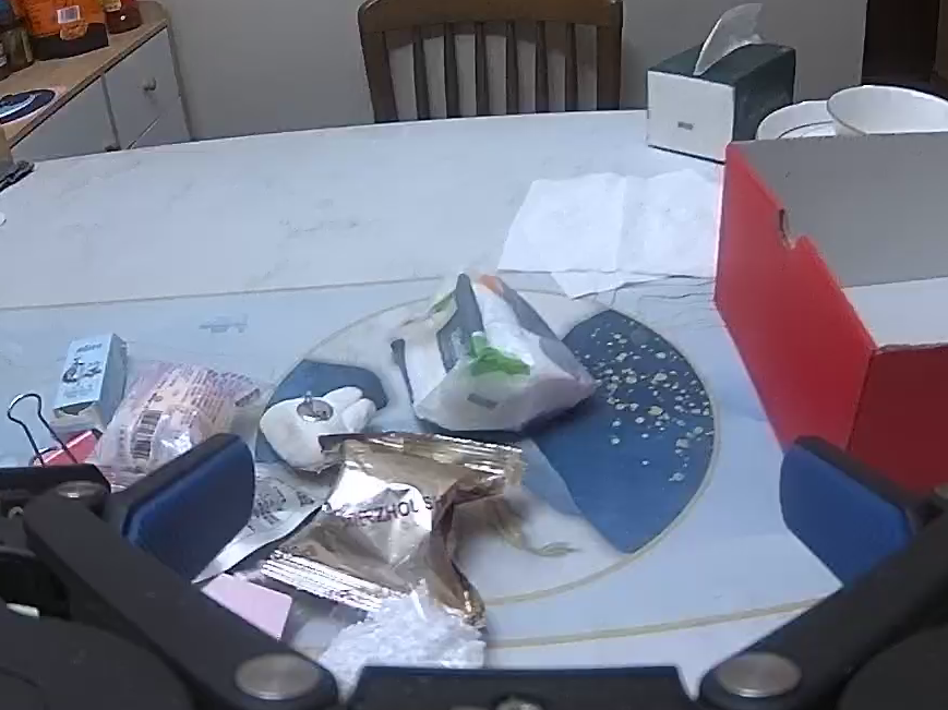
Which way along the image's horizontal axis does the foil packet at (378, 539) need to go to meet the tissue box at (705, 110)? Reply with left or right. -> right
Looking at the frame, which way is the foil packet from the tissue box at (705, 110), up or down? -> down
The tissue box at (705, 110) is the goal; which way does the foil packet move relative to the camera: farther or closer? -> farther
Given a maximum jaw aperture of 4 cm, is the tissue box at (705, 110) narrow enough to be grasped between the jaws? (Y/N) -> N
